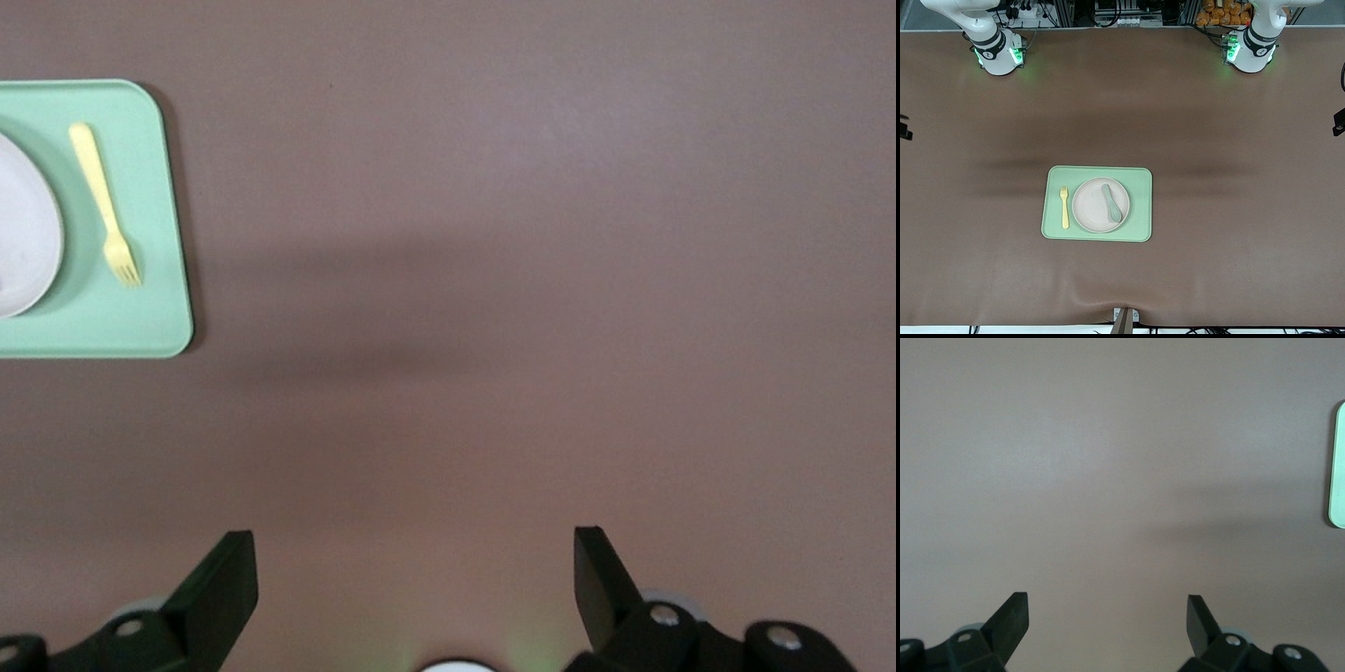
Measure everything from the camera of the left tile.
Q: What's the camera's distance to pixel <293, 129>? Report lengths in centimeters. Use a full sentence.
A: The depth of pixel <293, 129> is 49.6 cm.
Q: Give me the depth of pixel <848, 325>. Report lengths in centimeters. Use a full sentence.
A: Seen from the camera, pixel <848, 325> lies at a depth of 52.0 cm.
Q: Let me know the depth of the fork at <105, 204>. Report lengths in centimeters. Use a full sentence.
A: From the lens, the fork at <105, 204> is about 52.0 cm away.
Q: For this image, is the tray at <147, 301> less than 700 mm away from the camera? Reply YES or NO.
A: YES.
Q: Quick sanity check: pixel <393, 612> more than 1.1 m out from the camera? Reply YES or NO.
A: NO.
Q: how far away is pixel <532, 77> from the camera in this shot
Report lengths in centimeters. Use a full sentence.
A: In camera coordinates, pixel <532, 77> has a depth of 47.2 cm.
